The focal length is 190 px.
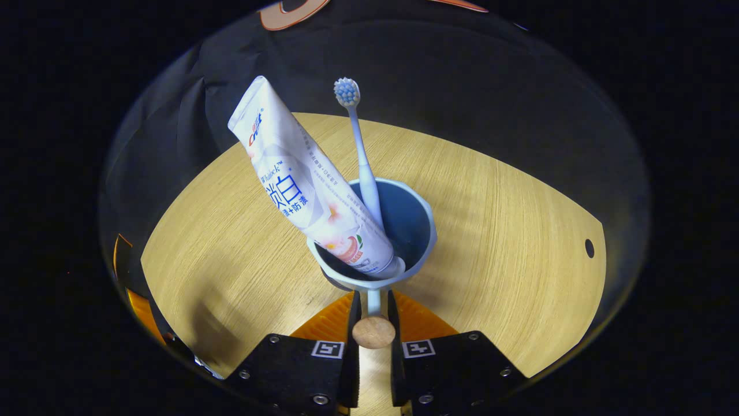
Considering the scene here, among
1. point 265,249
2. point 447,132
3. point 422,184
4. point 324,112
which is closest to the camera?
point 265,249

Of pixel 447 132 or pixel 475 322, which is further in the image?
pixel 447 132

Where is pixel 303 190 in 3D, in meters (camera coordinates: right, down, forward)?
(-0.027, -0.010, 0.072)

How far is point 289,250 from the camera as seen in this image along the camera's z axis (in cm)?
19.8

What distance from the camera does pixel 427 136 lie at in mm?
320

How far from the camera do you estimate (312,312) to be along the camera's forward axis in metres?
0.158

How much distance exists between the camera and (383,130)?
0.335m

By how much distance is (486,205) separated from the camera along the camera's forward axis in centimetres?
22.2

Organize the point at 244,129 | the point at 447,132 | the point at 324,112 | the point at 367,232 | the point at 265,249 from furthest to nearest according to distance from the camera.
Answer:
1. the point at 324,112
2. the point at 447,132
3. the point at 265,249
4. the point at 367,232
5. the point at 244,129

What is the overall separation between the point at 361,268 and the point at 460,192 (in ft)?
0.662

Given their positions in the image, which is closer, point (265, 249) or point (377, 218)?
point (377, 218)

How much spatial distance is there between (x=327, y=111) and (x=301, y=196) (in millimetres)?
429

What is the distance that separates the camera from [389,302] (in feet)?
0.388

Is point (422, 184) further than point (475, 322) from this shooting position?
Yes

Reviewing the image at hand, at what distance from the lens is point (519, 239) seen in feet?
0.618

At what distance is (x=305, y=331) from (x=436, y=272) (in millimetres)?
146

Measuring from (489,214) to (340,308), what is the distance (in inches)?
8.68

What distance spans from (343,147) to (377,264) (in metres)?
0.270

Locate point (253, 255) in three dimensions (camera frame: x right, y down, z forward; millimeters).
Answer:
(-148, 61, 195)

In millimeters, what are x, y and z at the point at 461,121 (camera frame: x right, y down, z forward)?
(162, -186, 267)

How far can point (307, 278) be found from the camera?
179 mm

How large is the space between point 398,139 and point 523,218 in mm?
264

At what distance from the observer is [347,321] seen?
0.289 feet
